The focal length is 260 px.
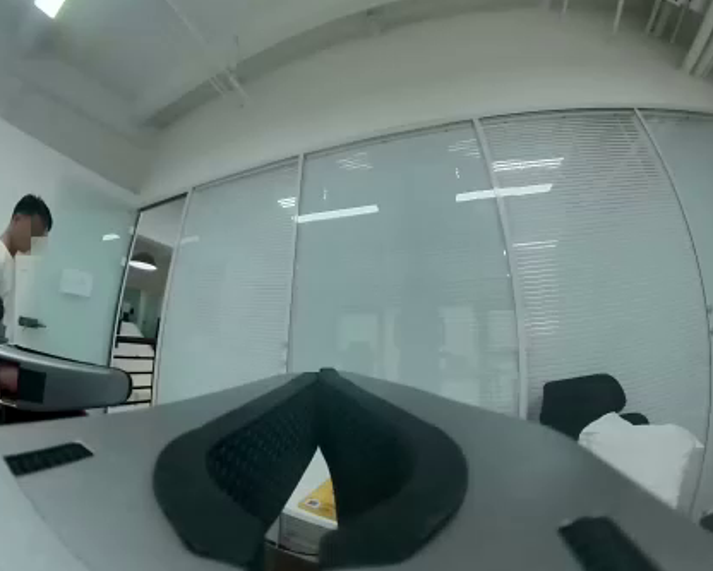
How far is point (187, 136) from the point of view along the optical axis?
1.971 m

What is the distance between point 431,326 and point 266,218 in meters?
1.104

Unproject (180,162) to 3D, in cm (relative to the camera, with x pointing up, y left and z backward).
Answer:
(112.3, 164.0, -190.2)

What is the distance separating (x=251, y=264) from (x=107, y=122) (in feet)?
8.204

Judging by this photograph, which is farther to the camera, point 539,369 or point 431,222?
point 431,222

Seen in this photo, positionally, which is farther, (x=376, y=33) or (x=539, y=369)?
(x=376, y=33)

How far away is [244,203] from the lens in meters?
1.557

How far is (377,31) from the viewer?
1.491 meters

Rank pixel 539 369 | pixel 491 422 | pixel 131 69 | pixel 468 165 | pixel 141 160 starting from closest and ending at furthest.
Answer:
pixel 491 422 → pixel 539 369 → pixel 468 165 → pixel 131 69 → pixel 141 160

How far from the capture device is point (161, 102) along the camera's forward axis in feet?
5.837

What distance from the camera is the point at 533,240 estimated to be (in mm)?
1049

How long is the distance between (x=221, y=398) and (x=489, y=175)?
139.6 cm

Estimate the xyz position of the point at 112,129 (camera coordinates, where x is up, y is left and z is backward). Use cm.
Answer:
(158.7, 259.4, -171.1)

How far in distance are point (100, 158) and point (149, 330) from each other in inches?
73.42

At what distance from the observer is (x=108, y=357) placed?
175.3 cm

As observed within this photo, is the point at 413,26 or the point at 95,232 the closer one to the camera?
the point at 413,26

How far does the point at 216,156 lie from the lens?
68.62 inches

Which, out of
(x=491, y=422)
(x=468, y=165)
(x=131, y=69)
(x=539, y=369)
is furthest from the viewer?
(x=131, y=69)

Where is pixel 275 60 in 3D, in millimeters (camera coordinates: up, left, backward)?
(2003, 688, -1714)

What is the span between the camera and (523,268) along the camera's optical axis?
1.047 metres

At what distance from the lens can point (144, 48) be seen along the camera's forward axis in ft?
4.003

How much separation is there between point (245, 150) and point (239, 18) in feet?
3.551

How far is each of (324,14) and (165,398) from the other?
2991mm
